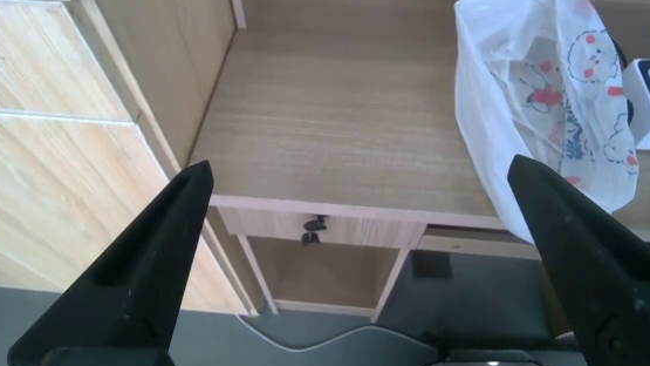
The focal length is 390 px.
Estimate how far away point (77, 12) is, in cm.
29.2
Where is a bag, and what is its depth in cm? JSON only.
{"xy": [546, 87], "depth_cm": 56.3}
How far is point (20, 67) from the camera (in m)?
0.34
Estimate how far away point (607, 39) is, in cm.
47.3
